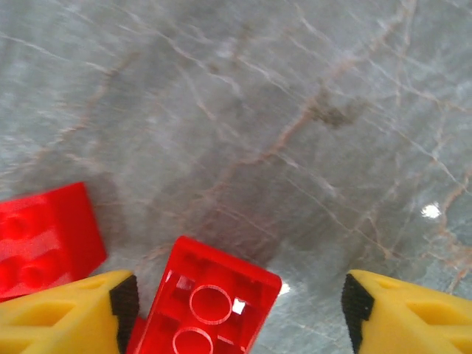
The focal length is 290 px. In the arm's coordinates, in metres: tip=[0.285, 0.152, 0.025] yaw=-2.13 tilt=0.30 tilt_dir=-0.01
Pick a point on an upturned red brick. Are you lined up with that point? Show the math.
Upturned red brick: pixel (210, 302)
Spot straight below the gripper: (240, 283)
Offset right in the image ≈ -0.008 m
Offset up in the image ≈ -0.001 m
Image right, in the arm's axes = (cos(yaw), sin(yaw)) = (cos(-2.13), sin(-2.13)) = (-0.531, -0.848)
Image up, in the arm's axes = (-sin(yaw), cos(yaw)) = (0.848, -0.531)
Move = offset right × image right + offset up × image up = -0.008 × (-0.531, -0.848) + (-0.001) × (0.848, -0.531) = (0.003, 0.007) m
New position = tip + move = (0.285, 0.152) + (0.003, 0.007) = (0.288, 0.159) m
Distance to move = √(0.003² + 0.007²) = 0.008 m
Lined up (within 0.02 m)? 0.008 < 0.02, so yes
